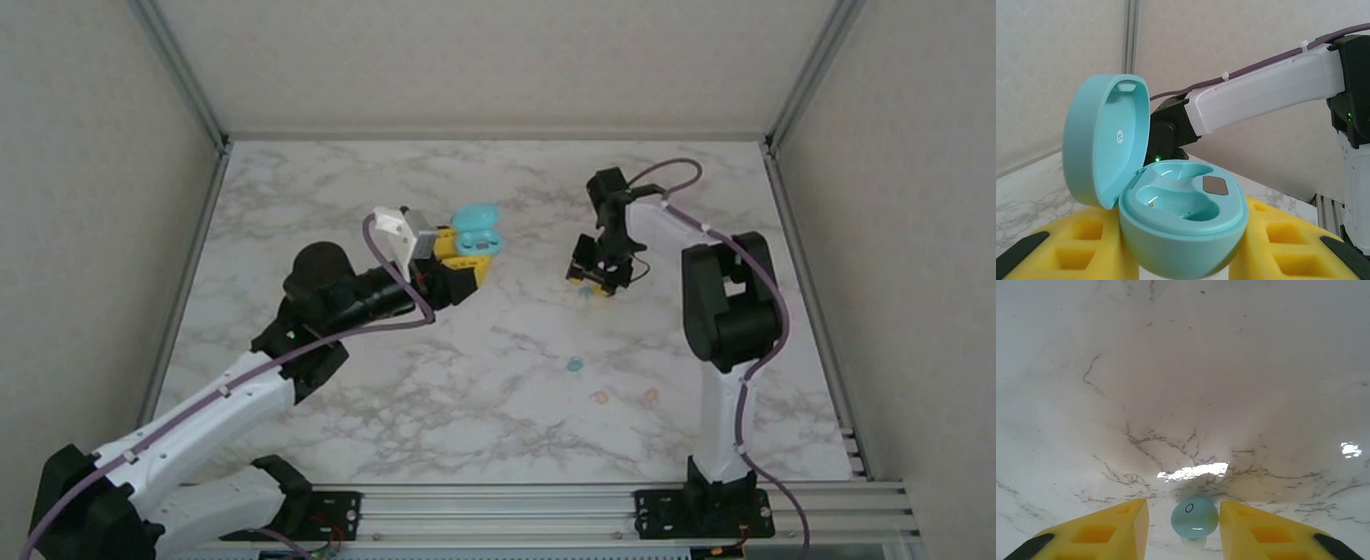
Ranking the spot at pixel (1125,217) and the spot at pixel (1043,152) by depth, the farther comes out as the spot at pixel (1043,152).
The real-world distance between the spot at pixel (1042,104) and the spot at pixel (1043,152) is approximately 0.15 metres.
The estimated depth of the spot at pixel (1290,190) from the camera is 0.73 metres.
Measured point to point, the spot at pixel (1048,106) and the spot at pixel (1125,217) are 0.66 metres apart.
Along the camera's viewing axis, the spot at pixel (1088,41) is 0.65 metres out.
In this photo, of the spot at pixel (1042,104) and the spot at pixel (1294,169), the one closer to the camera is the spot at pixel (1042,104).
